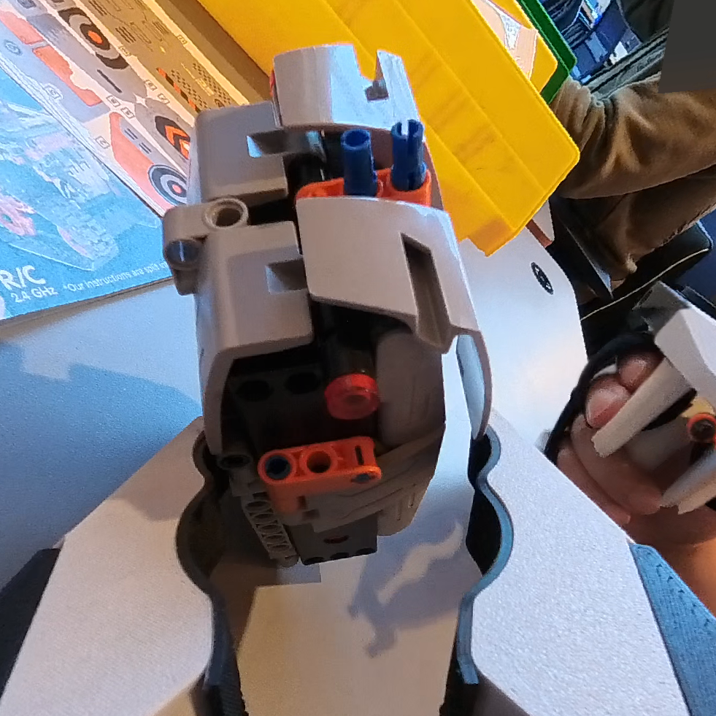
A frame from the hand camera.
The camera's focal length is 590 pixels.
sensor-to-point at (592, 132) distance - 92.7 cm
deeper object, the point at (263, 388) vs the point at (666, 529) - the point at (666, 529)
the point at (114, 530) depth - 9.1 cm
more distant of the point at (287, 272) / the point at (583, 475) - the point at (583, 475)
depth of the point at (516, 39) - 44.1 cm
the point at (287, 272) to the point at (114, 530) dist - 5.0 cm
